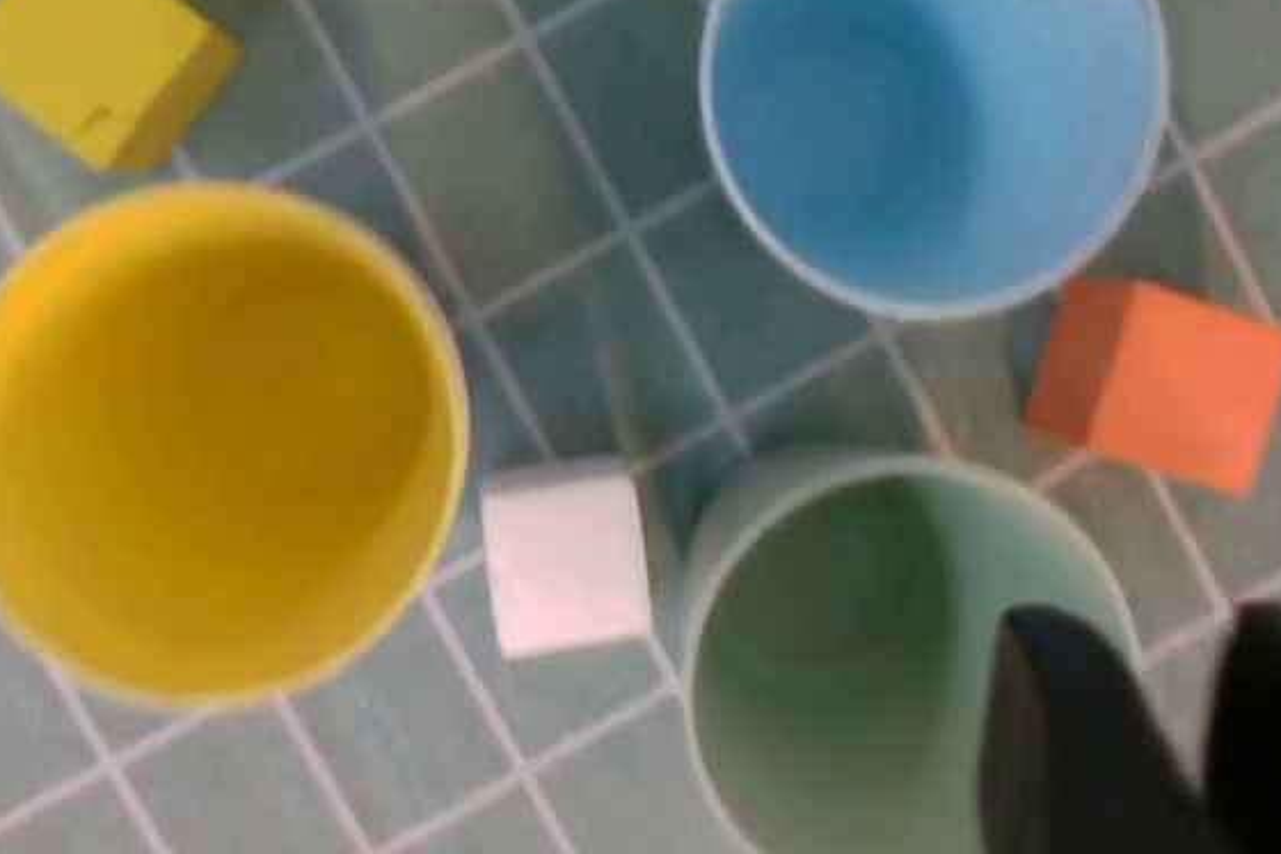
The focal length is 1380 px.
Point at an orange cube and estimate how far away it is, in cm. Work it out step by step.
Position in the image: (1163, 378)
Endpoints: (1134, 464), (1187, 296)
Apparent span = √((1187 - 1134)² + (464 - 296)²) = 176 px
Physical span ≈ 3.7 cm
Distance = focal length · physical span / apparent span = 1380 · 3.7 / 176 = 29.0 cm
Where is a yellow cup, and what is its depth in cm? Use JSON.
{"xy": [207, 417], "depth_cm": 29.9}
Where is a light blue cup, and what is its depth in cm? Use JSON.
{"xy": [939, 74], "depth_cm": 30.2}
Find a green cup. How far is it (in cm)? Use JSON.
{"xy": [852, 578], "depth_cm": 32.0}
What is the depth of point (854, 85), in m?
0.313
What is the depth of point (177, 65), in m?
0.282
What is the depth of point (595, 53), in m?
0.313
